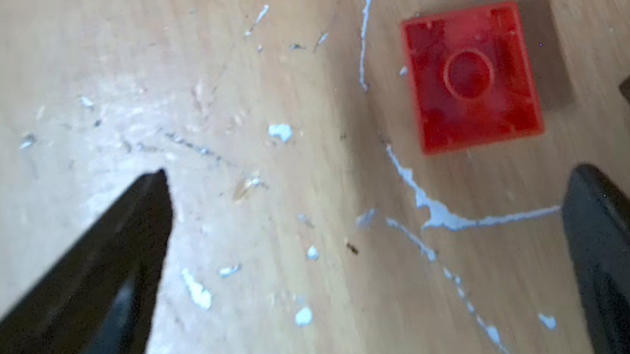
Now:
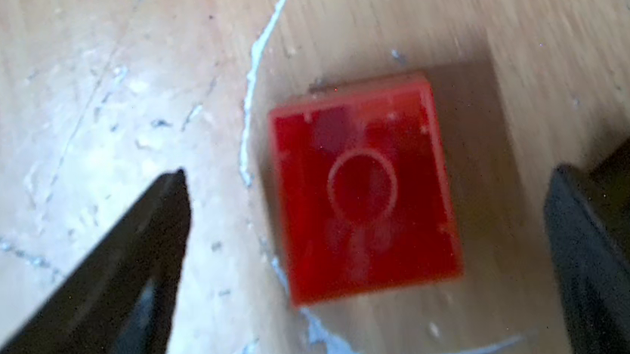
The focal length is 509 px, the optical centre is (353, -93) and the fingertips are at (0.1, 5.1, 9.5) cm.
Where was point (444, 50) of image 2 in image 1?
out of view
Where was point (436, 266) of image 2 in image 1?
[523, 126]
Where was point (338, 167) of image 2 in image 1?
[451, 60]
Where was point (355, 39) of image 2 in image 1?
out of view
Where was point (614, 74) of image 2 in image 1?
out of view
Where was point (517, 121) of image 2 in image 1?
[568, 43]
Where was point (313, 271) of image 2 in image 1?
[435, 132]
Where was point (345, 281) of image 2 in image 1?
[458, 137]
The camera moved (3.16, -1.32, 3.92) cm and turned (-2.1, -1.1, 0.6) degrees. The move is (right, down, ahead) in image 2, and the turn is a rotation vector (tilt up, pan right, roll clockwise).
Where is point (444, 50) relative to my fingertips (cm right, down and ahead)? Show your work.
Same point in image 1: out of view, so can't triangulate
Depth ≈ 12.0 cm
Right of the camera ≈ 2.2 cm
Down from the camera ≈ 3.1 cm
Offset = (right, down, depth) − fingertips = (2.2, 3.1, 12.0) − (0.1, 5.1, 9.5) = (2.1, -2.0, 2.5) cm
Between the fingers? no
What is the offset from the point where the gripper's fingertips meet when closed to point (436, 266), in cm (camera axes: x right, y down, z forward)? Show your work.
Same point in image 1: (523, 126)
Lens distortion: small
Without the rotation = (523, 126) rotated by (2.1, 1.1, -0.6) degrees = (533, 104)
Parallax in y = 104 − 266 = -162 px
Pixels from centre = 104 − (-93) = 197 px
Depth = (focal length × move down − pixels from centre × move ahead) ÷ parallax = (509 × (-1.32) − 197 × 3.92) ÷ (-162) = (-671.88 − 772.24) ÷ (-162) = -1444.12 ÷ (-162) = 8.9 cm
Right of the camera ≈ 1.4 cm
Down from the camera ≈ 5.9 cm
Offset = (right, down, depth) − fingertips = (1.4, 5.9, 8.9) − (0.1, 5.1, 9.5) = (1.3, 0.8, -0.6) cm
Between the fingers? yes
